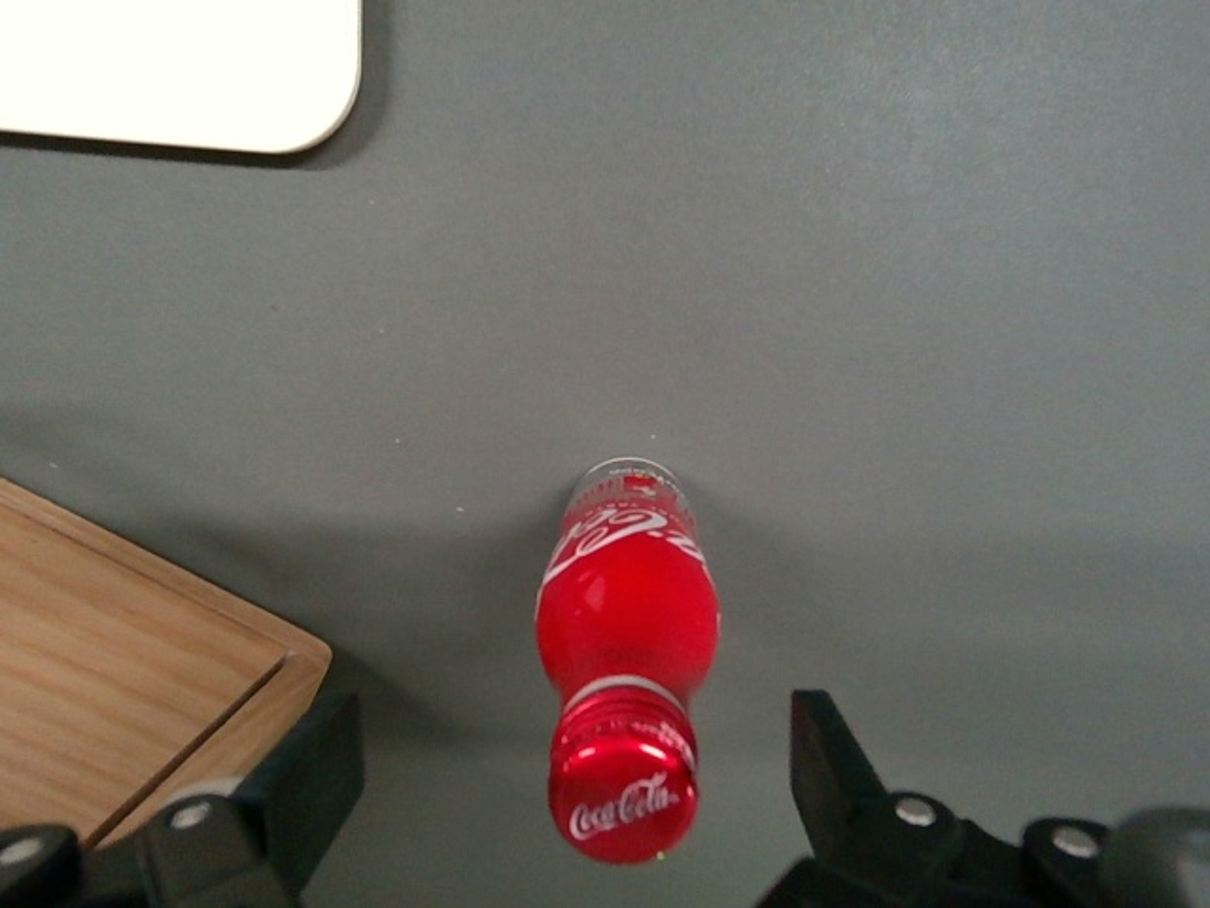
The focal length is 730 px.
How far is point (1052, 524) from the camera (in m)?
0.311
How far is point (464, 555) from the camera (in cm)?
31.3
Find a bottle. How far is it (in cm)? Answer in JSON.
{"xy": [628, 604], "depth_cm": 17.8}
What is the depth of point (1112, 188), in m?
0.285
